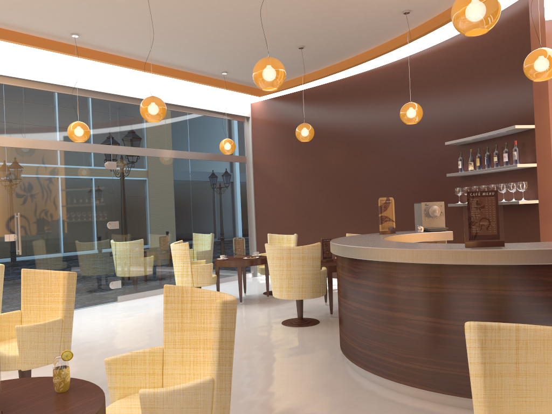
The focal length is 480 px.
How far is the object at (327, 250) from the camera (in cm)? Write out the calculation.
Edges: (327, 238), (327, 261)
Physical span: about 31.2 cm
Apparent span = 261 - 238 = 23 px
Depth = focal length * physical span / apparent span = 480 * 31.2 / 23 = 651.1 cm
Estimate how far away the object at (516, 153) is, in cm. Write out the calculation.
Edges: (514, 140), (516, 164)
Physical span: about 28.1 cm
Apparent span = sqrt((516 - 514)^2 + (164 - 140)^2) = 24 px
Depth = focal length * physical span / apparent span = 480 * 28.1 / 24 = 562.0 cm
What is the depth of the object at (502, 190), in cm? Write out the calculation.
Edges: (501, 183), (501, 201)
Physical span: about 22.3 cm
Apparent span = 201 - 183 = 18 px
Depth = focal length * physical span / apparent span = 480 * 22.3 / 18 = 594.7 cm
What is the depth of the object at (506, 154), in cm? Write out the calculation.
Edges: (505, 142), (506, 165)
Physical span: about 28.4 cm
Apparent span = sqrt((506 - 505)^2 + (165 - 142)^2) = 23 px
Depth = focal length * physical span / apparent span = 480 * 28.4 / 23 = 592.7 cm
